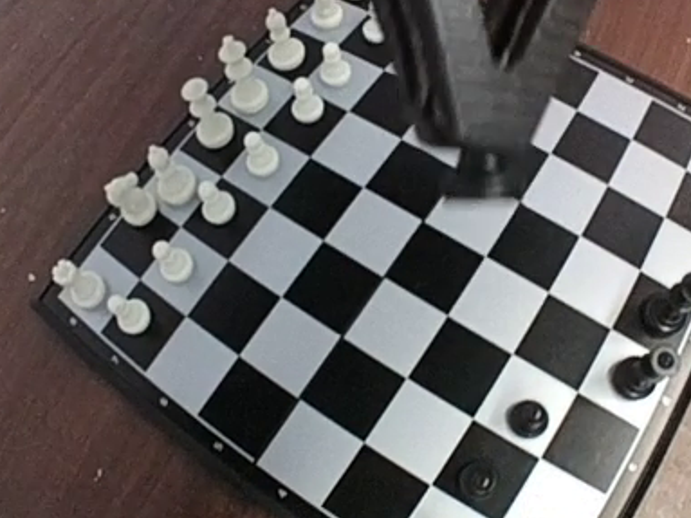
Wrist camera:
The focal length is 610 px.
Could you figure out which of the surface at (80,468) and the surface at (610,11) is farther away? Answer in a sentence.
Looking at the surface at (80,468) and the surface at (610,11), the one further back is the surface at (610,11).
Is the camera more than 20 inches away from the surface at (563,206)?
No
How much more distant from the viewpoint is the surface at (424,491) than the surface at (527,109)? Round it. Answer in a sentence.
Relative to the camera, the surface at (424,491) is deeper than the surface at (527,109) by 5 inches.
